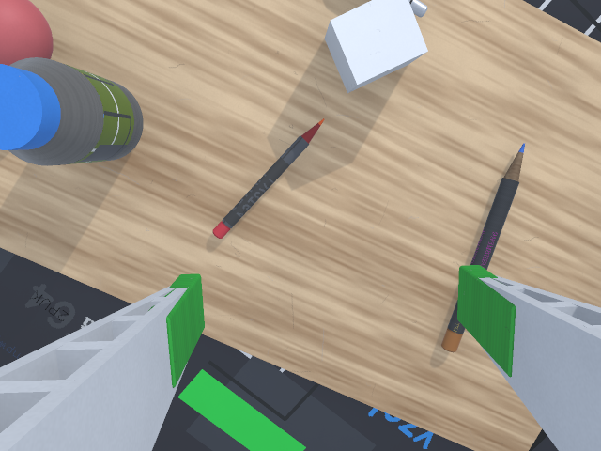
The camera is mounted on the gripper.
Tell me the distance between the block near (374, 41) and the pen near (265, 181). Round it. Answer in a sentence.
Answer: That's roughly 9 cm.
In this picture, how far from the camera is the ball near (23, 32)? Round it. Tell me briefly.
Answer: 21 cm, roughly.
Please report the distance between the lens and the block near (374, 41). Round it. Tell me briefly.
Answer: Looks like 21 cm.
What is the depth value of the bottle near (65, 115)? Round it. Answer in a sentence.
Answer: The bottle near (65, 115) sits about 17 cm away.
